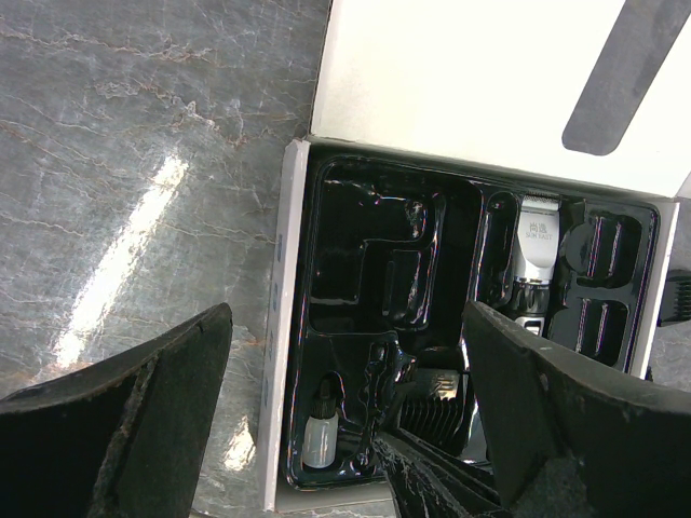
Q1. Scanning this photo from top to bottom, which do you reach first, the lid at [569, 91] or the small bottle at [322, 423]?
A1. the lid

Q2. To centre the lid by trimming the frame, which side should I trim, left or right?
A2. left

Q3. For a loop over y counting up from 0 in top-left-origin pixel coordinates, which is reached first, the small bottle at [322, 423] or the lid?
A3. the lid

Q4. Which side of the lid, right or left from the camera's view, can a gripper come in from sideways with no risk of bumping the small bottle at [322, 423]?
A4. right

